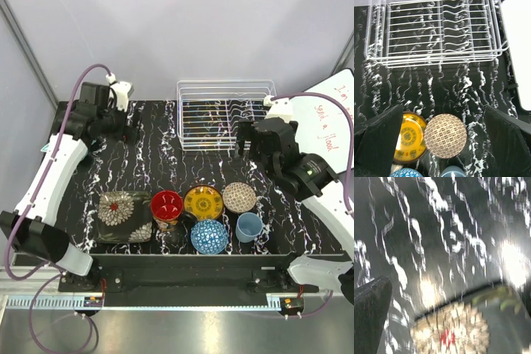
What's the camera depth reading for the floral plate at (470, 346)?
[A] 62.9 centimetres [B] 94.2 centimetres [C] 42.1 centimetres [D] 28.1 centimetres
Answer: [C]
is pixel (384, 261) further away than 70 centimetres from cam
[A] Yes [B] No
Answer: [B]
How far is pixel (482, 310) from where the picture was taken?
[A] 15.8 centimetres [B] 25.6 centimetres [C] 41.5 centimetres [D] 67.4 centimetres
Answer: [C]
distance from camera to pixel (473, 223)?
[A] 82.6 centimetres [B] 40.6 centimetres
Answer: [B]
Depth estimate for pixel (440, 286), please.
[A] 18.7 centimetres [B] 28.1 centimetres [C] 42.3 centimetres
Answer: [C]
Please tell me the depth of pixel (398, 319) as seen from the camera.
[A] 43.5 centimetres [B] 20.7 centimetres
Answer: [A]
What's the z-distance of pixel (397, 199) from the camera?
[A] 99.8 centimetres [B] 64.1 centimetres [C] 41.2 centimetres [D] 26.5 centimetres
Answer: [C]
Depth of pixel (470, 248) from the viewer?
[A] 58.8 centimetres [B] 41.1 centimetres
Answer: [B]
